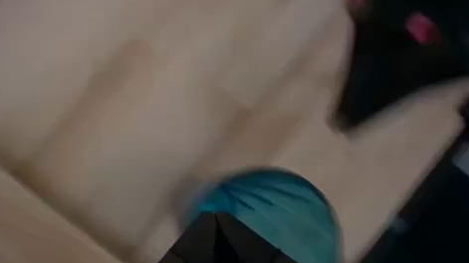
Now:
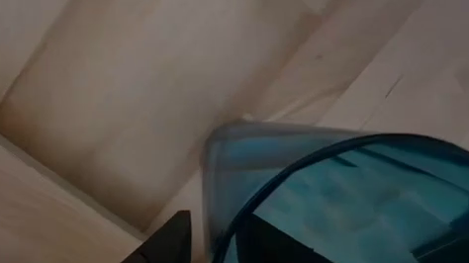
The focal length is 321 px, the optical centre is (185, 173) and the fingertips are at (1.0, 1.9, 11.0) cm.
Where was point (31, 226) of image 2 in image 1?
[42, 256]
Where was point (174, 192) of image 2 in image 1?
[149, 235]
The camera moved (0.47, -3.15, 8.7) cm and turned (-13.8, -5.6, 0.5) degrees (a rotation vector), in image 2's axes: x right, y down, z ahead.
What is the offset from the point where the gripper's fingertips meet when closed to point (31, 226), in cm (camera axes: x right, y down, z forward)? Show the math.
In image 1: (42, 256)
Lens distortion: small
Without the rotation = (42, 256) rotated by (13.8, 5.6, -0.5) degrees = (82, 176)
Parallax in x = 82 - 31 = 51 px
Pixels from centre = 82 - 185 = -103 px
Depth = (focal length · move right - pixels from centre · move ahead) / parallax = (321 · 0.47 - (-103) · 8.7) / 51 = (150.87 - (-896.1)) / 51 = 1046.97 / 51 = 20.5 cm
Right of the camera = (x - centre x) · depth / focal length = (31 - 185) · 20.5 / 321 = -9.8 cm
Down from the camera = (y - centre y) · depth / focal length = (226 - 173) · 20.5 / 321 = 3.4 cm
Offset = (right, down, depth) - fingertips = (-9.8, 3.4, 20.5) - (1.0, 1.9, 11.0) = (-10.8, 1.5, 9.5) cm
If I closed now, would that point be between the fingertips? no
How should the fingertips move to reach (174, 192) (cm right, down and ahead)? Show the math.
In image 1: (149, 235)
Lens distortion: small
Without the rotation = (149, 235) rotated by (13.8, 5.6, -0.5) degrees = (181, 157)
Parallax in y = 157 - 192 = -35 px
Pixels from centre = 157 - 173 = -16 px
Depth = (focal length · move down - pixels from centre · move ahead) / parallax = (321 · (-3.15) - (-16) · 8.7) / (-35) = (-1011.15 - (-139.2)) / (-35) = -871.95 / (-35) = 24.9 cm
Right of the camera = (x - centre x) · depth / focal length = (174 - 185) · 24.9 / 321 = -0.9 cm
Down from the camera = (y - centre y) · depth / focal length = (192 - 173) · 24.9 / 321 = 1.5 cm
Offset = (right, down, depth) - fingertips = (-0.9, 1.5, 24.9) - (1.0, 1.9, 11.0) = (-1.9, -0.4, 13.9) cm
If I closed now, would that point be between the fingertips? no
